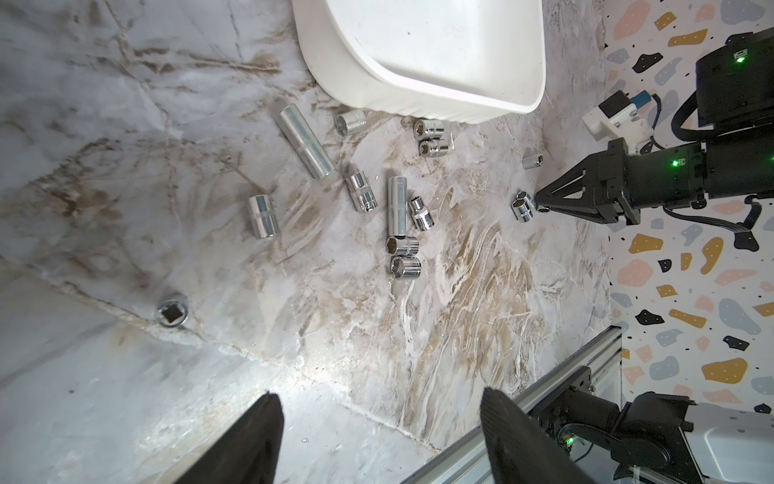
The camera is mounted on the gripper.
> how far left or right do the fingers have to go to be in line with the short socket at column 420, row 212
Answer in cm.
3.4 centimeters right.
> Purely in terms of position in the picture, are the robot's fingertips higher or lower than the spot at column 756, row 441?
The robot's fingertips are higher in the picture.
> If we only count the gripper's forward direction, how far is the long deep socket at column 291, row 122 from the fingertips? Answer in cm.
Around 13.4 centimeters forward.
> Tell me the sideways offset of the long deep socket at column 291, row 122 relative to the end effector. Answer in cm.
Should be 6.0 centimeters left.
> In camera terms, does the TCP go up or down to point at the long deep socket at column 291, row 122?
Move up in the image.
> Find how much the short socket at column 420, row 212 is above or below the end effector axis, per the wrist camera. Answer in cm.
That's 0.6 centimeters up, gripper frame.
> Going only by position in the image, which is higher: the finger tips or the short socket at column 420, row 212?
In the image, the short socket at column 420, row 212 appears higher than the finger tips.
